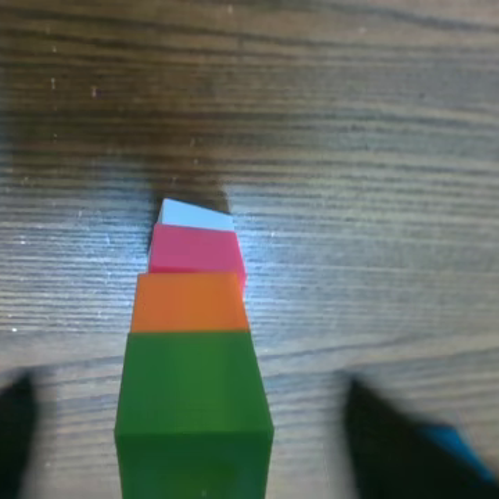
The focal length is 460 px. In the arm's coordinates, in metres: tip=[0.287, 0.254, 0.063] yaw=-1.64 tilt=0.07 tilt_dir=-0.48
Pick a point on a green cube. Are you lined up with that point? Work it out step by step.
Green cube: at (193, 402)
Spot straight below the gripper: (189, 393)
Offset right in the image ≈ 0.000 m
Offset up in the image ≈ 0.014 m
Image right, in the arm's axes = (cos(yaw), sin(yaw)) = (cos(-1.64), sin(-1.64)) = (-0.069, -0.998)
Image up, in the arm's axes = (-sin(yaw), cos(yaw)) = (0.998, -0.069)
Move = offset right × image right + offset up × image up = 0.000 × (-0.069, -0.998) + 0.014 × (0.998, -0.069) = (0.014, -0.001) m
Goal = tip + move = (0.287, 0.254) + (0.014, -0.001) = (0.301, 0.253) m
Length of the move = √(0.014² + (-0.001)²) = 0.014 m
Lined up (within 0.02 m)? 0.014 < 0.02, so yes
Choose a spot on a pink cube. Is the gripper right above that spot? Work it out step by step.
Pink cube: at (196, 250)
Spot straight below the gripper: (189, 393)
Offset right in the image ≈ 0.002 m
Offset up in the image ≈ 0.016 m
Image right, in the arm's axes = (cos(yaw), sin(yaw)) = (cos(-1.64), sin(-1.64)) = (-0.069, -0.998)
Image up, in the arm's axes = (-sin(yaw), cos(yaw)) = (0.998, -0.069)
Move = offset right × image right + offset up × image up = 0.002 × (-0.069, -0.998) + 0.016 × (0.998, -0.069) = (0.016, -0.003) m
Goal = tip + move = (0.287, 0.254) + (0.016, -0.003) = (0.303, 0.251) m
Length of the move = √(0.016² + (-0.003)²) = 0.016 m
Lined up (within 0.02 m)? 0.016 < 0.02, so yes
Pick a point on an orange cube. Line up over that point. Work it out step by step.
Orange cube: at (189, 301)
Spot straight below the gripper: (189, 393)
Offset right in the image ≈ 0.000 m
Offset up in the image ≈ 0.016 m
Image right, in the arm's axes = (cos(yaw), sin(yaw)) = (cos(-1.64), sin(-1.64)) = (-0.069, -0.998)
Image up, in the arm's axes = (-sin(yaw), cos(yaw)) = (0.998, -0.069)
Move = offset right × image right + offset up × image up = 0.000 × (-0.069, -0.998) + 0.016 × (0.998, -0.069) = (0.016, -0.001) m
Goal = tip + move = (0.287, 0.254) + (0.016, -0.001) = (0.303, 0.253) m
Length of the move = √(0.016² + (-0.001)²) = 0.016 m
Lined up before the move (within 0.02 m)? 0.016 < 0.02, so yes
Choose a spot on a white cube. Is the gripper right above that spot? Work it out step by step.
White cube: at (196, 215)
Spot straight below the gripper: (189, 393)
Offset right in the image ≈ 0.003 m
Offset up in the image ≈ 0.015 m
Image right, in the arm's axes = (cos(yaw), sin(yaw)) = (cos(-1.64), sin(-1.64)) = (-0.069, -0.998)
Image up, in the arm's axes = (-sin(yaw), cos(yaw)) = (0.998, -0.069)
Move = offset right × image right + offset up × image up = 0.003 × (-0.069, -0.998) + 0.015 × (0.998, -0.069) = (0.015, -0.004) m
Goal = tip + move = (0.287, 0.254) + (0.015, -0.004) = (0.302, 0.250) m
Length of the move = √(0.015² + (-0.004)²) = 0.016 m
Lined up (within 0.02 m)? 0.016 < 0.02, so yes
